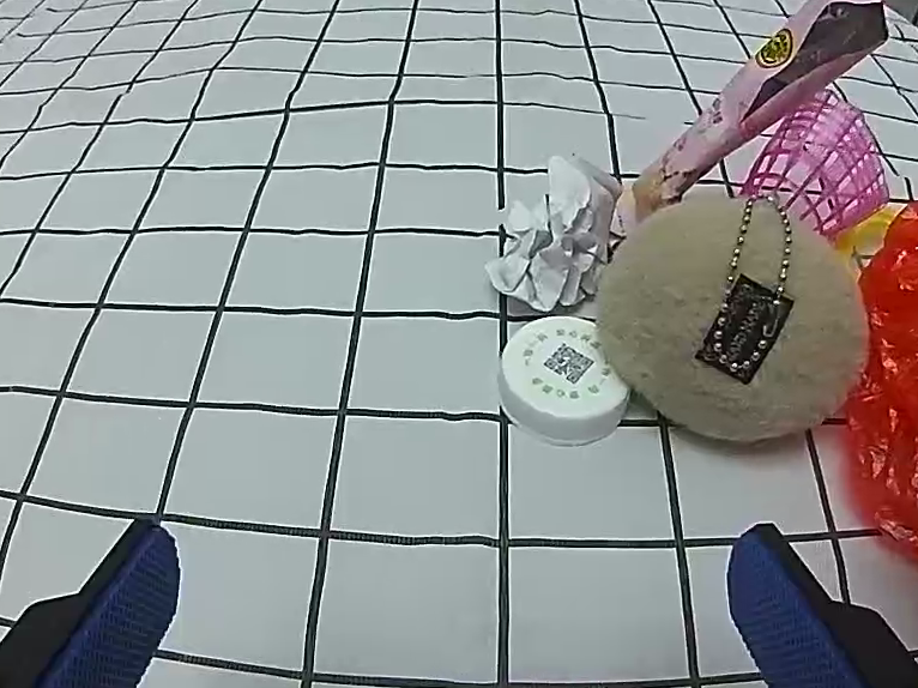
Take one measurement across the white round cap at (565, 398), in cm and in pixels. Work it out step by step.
Physical span ~ 3.9 cm
Edge pixels: (526, 325), (590, 443)
Apparent span = sqrt((590 - 526)**2 + (443 - 325)**2) = 134 px
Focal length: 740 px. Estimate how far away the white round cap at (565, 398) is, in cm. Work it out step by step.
Depth = focal length * physical span / apparent span = 740 * 3.9 / 134 = 21.5 cm
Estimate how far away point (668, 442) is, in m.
0.203
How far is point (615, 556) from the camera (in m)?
0.180
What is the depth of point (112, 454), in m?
0.197
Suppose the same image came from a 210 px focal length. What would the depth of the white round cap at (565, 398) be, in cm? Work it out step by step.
Depth = focal length * physical span / apparent span = 210 * 3.9 / 134 = 6.1 cm
